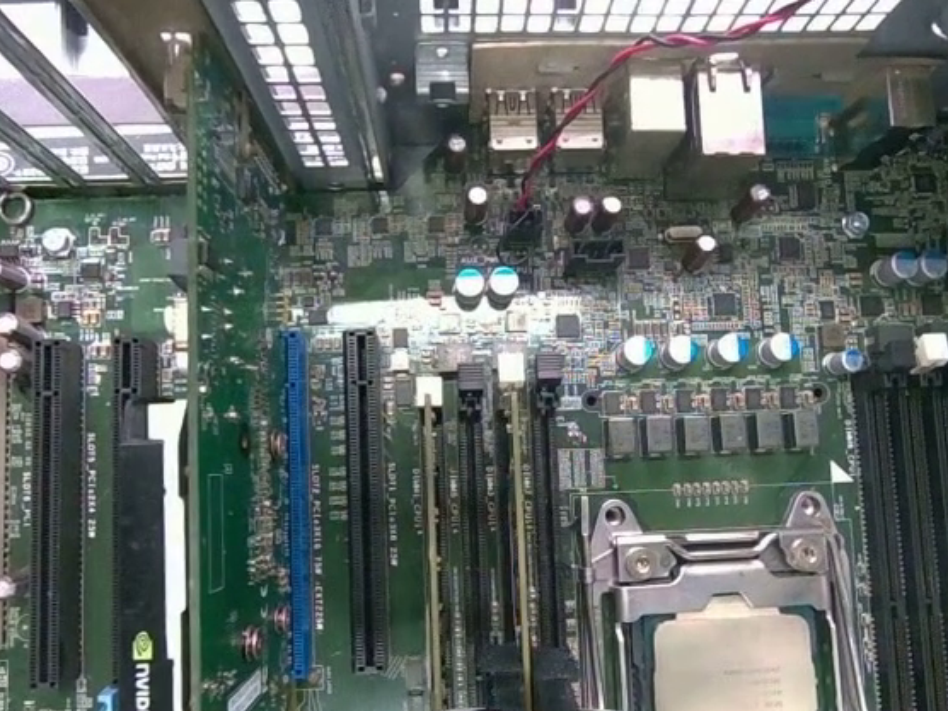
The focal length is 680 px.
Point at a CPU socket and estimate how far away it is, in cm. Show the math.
Pixel: (734, 655)
Opposite edges: (582, 645), (856, 635)
Apparent span = √((856 - 582)² + (645 - 635)²) = 274 px
Real span ≈ 7.6 cm
Distance from the camera = focal length · real span / apparent span = 680 · 7.6 / 274 = 18.9 cm
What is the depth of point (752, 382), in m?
0.192
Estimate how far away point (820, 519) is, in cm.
18.9
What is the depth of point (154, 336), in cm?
18.6
